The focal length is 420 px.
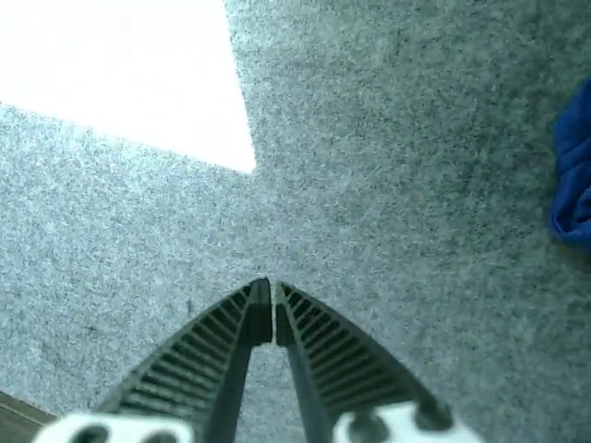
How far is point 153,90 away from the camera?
27.7cm

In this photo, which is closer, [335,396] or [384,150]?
[335,396]

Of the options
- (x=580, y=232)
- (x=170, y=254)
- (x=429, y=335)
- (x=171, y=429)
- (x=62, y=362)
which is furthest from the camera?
(x=62, y=362)

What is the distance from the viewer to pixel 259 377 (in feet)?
0.89

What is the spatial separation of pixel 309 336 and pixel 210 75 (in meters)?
0.21

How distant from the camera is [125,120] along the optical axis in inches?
11.18

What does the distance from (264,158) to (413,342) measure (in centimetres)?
14.3

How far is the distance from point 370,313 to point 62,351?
23.0 centimetres

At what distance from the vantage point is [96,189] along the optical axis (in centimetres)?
29.3

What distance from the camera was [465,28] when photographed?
22.6 cm

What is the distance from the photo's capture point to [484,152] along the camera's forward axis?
228 millimetres

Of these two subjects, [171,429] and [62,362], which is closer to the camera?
[171,429]

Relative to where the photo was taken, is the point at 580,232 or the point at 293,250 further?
the point at 293,250

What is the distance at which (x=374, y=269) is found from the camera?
0.25 meters

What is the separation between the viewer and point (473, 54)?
8.90 inches

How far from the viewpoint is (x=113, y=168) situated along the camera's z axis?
28.9 cm

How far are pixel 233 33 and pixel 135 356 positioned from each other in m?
0.23

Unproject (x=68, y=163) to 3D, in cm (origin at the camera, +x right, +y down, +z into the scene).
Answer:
(-16.0, -4.2, 29.8)

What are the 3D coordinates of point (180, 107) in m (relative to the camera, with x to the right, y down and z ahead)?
(-0.074, -0.075, 0.273)

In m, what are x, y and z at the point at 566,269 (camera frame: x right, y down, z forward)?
(0.145, 0.025, 0.222)

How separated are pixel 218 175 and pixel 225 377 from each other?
7.59 inches

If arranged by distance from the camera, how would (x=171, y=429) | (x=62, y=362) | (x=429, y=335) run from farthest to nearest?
(x=62, y=362) > (x=429, y=335) > (x=171, y=429)

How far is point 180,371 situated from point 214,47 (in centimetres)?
22.6
